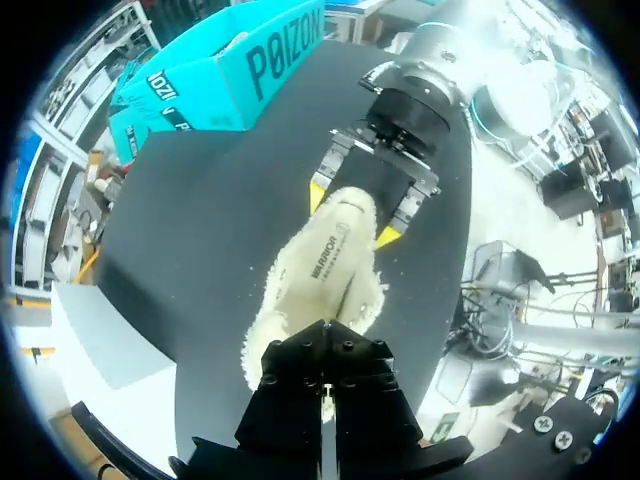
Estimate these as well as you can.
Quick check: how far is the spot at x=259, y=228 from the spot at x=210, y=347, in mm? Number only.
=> 182
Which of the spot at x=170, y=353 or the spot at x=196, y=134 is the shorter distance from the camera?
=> spot at x=170, y=353
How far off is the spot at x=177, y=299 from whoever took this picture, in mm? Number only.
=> 249
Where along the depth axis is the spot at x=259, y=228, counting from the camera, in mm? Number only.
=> 269
